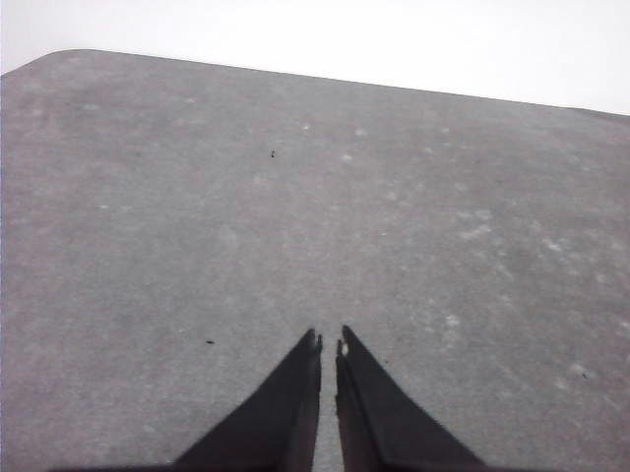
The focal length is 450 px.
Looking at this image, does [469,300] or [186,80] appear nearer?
[469,300]

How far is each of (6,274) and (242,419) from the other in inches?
10.72

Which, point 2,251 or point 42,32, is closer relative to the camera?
point 2,251

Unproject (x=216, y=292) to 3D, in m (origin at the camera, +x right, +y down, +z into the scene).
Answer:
(-0.072, 0.037, 0.289)

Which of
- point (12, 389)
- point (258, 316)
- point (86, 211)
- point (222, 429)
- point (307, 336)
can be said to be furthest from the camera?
point (86, 211)

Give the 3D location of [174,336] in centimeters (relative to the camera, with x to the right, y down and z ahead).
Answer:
(-8.7, 5.8, 25.6)

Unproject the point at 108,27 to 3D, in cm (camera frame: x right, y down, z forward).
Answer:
(-32.1, -30.6, 65.9)

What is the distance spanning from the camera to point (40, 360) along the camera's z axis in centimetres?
23.3

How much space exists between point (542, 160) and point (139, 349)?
0.48 meters

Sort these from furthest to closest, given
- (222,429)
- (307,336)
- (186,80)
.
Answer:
(186,80) > (307,336) > (222,429)

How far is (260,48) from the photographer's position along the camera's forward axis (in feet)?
2.21

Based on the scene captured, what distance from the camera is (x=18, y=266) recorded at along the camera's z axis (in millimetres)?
286

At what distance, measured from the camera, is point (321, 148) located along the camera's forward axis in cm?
48.8

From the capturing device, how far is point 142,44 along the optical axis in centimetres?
67.4

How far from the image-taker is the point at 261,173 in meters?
0.43

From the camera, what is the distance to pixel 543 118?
0.66 metres

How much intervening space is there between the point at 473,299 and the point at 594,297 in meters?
0.10

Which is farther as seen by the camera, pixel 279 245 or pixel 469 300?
pixel 279 245

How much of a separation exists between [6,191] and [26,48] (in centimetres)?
45.9

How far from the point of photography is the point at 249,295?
0.953 feet

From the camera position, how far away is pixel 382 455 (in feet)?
0.23

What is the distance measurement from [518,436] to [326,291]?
0.453 ft

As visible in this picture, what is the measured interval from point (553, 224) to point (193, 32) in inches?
21.93
